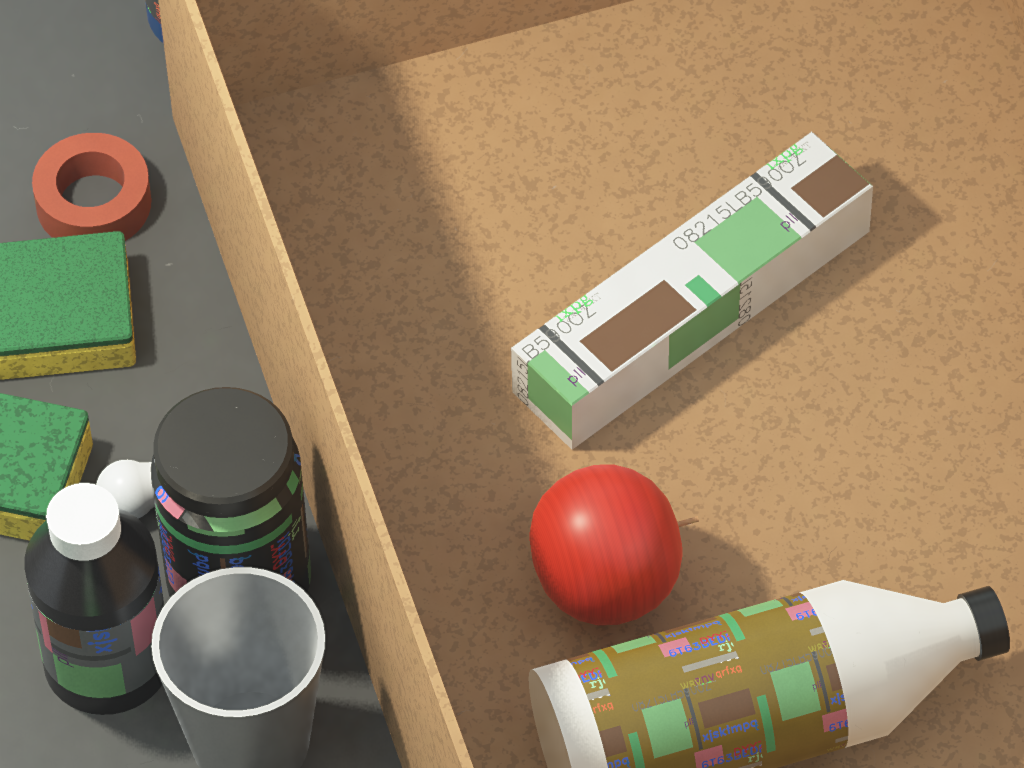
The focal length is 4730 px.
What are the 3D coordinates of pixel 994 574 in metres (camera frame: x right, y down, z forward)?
(0.213, 0.084, 2.087)

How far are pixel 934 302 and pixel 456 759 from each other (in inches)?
16.58

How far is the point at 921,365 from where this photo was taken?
7.050 ft

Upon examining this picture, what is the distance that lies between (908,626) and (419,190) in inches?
13.82

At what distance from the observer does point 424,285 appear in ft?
7.143

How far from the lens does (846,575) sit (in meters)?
2.088

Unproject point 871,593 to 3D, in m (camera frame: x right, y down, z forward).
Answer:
(0.153, 0.089, 2.011)

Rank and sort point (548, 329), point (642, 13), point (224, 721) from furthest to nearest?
1. point (642, 13)
2. point (548, 329)
3. point (224, 721)

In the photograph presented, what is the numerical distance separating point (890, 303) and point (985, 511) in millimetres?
119

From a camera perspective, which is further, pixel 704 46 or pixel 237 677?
pixel 704 46

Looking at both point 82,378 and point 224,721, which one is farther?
point 82,378

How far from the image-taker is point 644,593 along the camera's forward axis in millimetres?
2034

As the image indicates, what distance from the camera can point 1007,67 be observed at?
224.2cm

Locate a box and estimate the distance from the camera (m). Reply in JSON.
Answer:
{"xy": [691, 290], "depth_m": 2.128}

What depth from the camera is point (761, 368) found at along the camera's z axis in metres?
2.149

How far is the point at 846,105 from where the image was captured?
7.319ft

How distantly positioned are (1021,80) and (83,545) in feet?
1.780

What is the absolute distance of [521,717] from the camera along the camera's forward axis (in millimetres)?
2050
